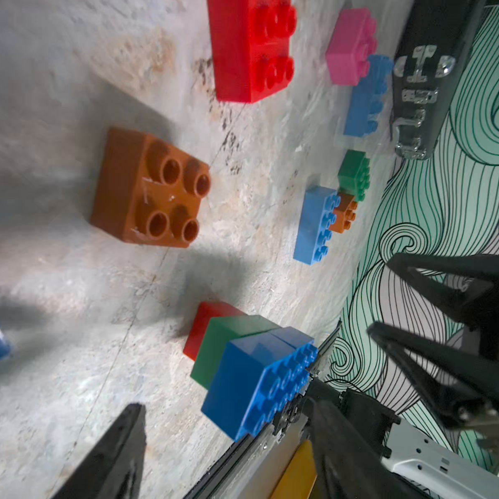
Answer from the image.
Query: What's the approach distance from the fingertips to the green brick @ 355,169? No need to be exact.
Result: about 26 cm
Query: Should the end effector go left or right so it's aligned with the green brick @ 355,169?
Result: right
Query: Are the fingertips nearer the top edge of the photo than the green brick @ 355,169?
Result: no
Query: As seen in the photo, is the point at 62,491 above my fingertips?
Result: no
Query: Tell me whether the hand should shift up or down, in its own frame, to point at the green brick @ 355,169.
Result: up
